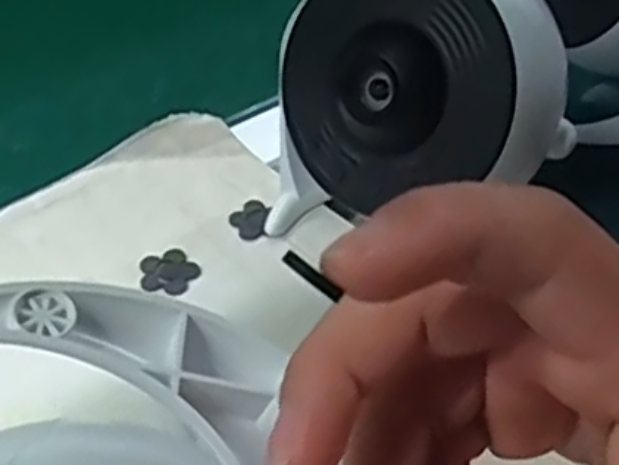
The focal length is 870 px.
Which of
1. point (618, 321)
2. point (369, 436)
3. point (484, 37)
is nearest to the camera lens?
point (618, 321)

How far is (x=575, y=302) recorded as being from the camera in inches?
5.41

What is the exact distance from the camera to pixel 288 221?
16.13 inches

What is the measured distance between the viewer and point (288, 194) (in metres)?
0.419

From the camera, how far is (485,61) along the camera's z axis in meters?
0.319

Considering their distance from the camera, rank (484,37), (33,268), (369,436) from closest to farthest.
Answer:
(369,436), (484,37), (33,268)

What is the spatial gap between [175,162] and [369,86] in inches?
5.63

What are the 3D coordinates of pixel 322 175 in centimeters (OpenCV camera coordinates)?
(0.6, -2.4, 36.6)

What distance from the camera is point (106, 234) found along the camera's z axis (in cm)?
41.4

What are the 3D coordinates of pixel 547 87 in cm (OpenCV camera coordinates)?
(9.1, -5.5, 33.0)

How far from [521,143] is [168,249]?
0.169m

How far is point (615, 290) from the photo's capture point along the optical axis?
138 mm

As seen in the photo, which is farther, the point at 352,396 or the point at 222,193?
the point at 222,193

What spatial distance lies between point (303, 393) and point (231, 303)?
236mm

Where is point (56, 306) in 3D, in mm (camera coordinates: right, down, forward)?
(-50, 15, 176)

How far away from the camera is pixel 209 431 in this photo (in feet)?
0.561

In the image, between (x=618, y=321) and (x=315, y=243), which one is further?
(x=315, y=243)

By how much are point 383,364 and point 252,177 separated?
29.3 cm

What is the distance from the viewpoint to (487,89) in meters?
0.320

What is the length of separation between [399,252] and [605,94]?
0.452 metres

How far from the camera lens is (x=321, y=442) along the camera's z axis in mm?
147

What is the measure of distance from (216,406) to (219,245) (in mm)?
227

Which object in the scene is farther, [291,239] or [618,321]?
[291,239]
